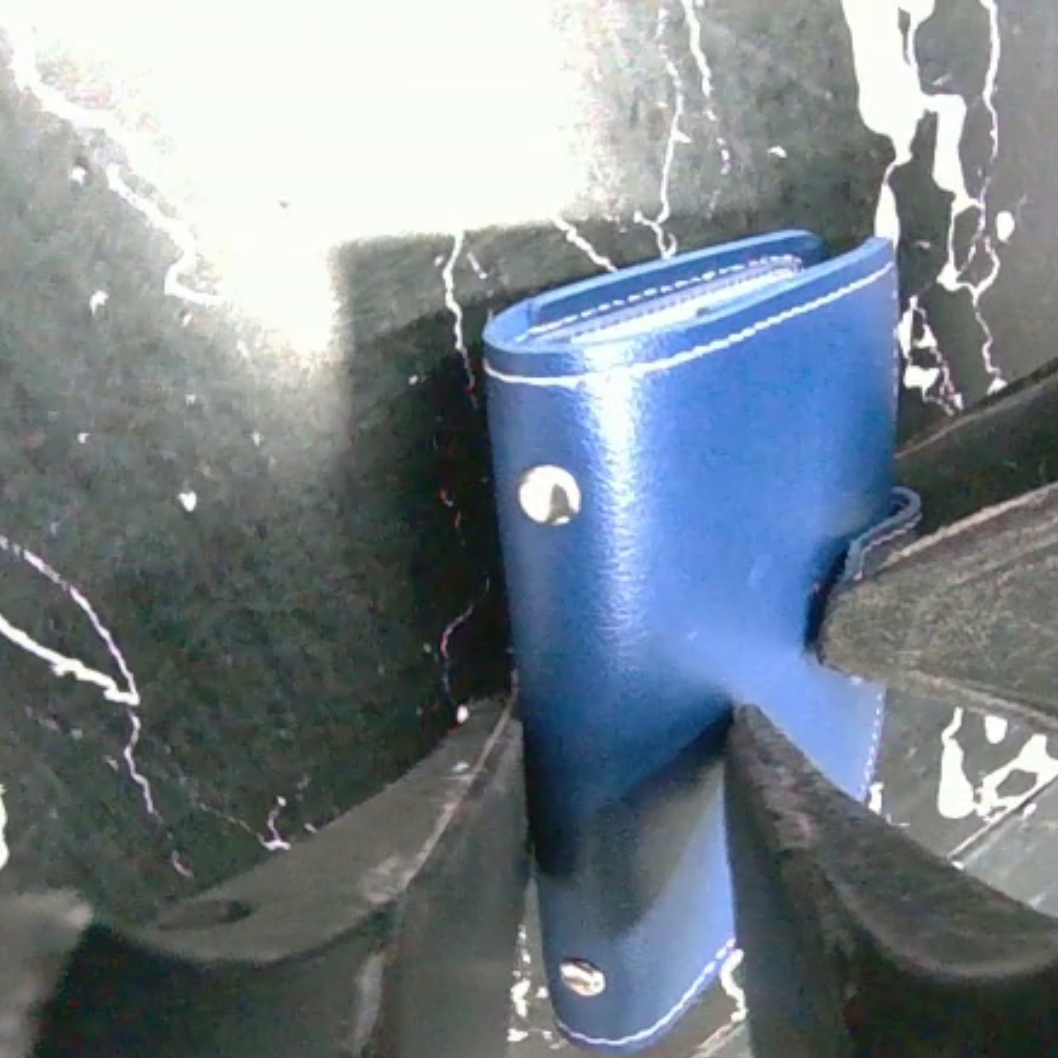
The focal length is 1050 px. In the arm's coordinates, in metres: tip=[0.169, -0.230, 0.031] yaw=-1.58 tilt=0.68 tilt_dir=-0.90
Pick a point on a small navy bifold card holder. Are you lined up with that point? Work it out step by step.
Small navy bifold card holder: pixel (691, 376)
Going straight down, the gripper lands at: (623, 715)
Gap right in the image: about 0.000 m
Gap up in the image: about 0.053 m
Image right, in the arm's axes = (cos(yaw), sin(yaw)) = (cos(-1.58), sin(-1.58)) = (-0.009, -1.000)
Image up, in the arm's axes = (-sin(yaw), cos(yaw)) = (1.000, -0.009)
Move = gap right * image right + gap up * image up = 0.000 * (-0.009, -1.000) + 0.053 * (1.000, -0.009) = (0.053, 0.000) m
Target = tip + move = (0.169, -0.230) + (0.053, 0.000) = (0.222, -0.230) m
Length of the move = sqrt(0.053^2 + 0.000^2) = 0.053 m
Lined up (within 0.02 m)? 0.053 >= 0.02, so no
